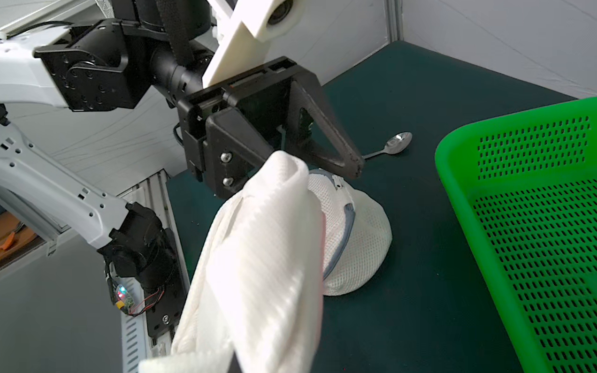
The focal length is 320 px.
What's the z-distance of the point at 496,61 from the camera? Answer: As far as I can tell, the point at 496,61 is 68.6 cm from the camera.
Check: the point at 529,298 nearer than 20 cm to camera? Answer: no
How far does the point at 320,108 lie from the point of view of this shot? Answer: Along the camera's viewing axis, the point at 320,108 is 22.0 cm out.
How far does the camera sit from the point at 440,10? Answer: The point at 440,10 appears at a camera distance of 72.9 cm.
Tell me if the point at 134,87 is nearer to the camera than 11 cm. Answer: no
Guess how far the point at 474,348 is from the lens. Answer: Relative to the camera, the point at 474,348 sits at a depth of 39.9 cm.
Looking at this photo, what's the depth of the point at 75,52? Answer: The range from the camera to the point at 75,52 is 23.4 cm.
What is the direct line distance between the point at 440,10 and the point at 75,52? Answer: The real-world distance between the point at 440,10 and the point at 75,52 is approximately 75.1 cm.
